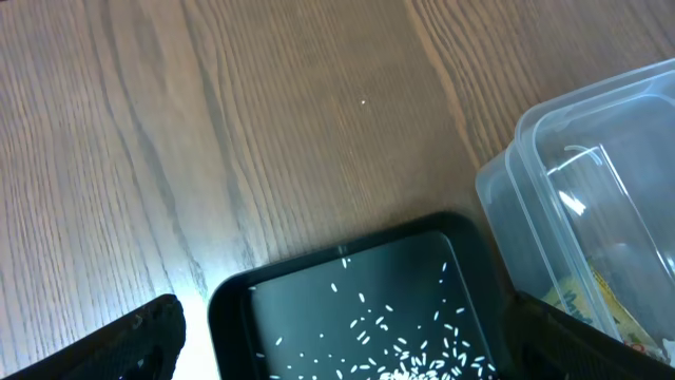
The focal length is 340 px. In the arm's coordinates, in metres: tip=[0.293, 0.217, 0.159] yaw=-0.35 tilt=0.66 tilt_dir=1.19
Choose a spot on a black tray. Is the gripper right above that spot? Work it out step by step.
Black tray: pixel (282, 318)
Going straight down, the gripper lands at: (333, 279)
Gap right in the image ≈ -0.038 m
Gap up in the image ≈ -0.029 m
Image right, in the arm's axes = (cos(yaw), sin(yaw)) = (cos(-0.35), sin(-0.35)) = (0.939, -0.343)
Image up, in the arm's axes = (-sin(yaw), cos(yaw)) = (0.343, 0.939)
Move = gap right · image right + gap up · image up = -0.038 · (0.939, -0.343) + (-0.029) · (0.343, 0.939) = (-0.046, -0.014) m
Target = tip + move = (0.293, 0.217) + (-0.046, -0.014) = (0.247, 0.203) m
Length of the move = √((-0.046)² + (-0.014)²) = 0.048 m
Lined up (within 0.02 m)? 0.048 ≥ 0.02, so no
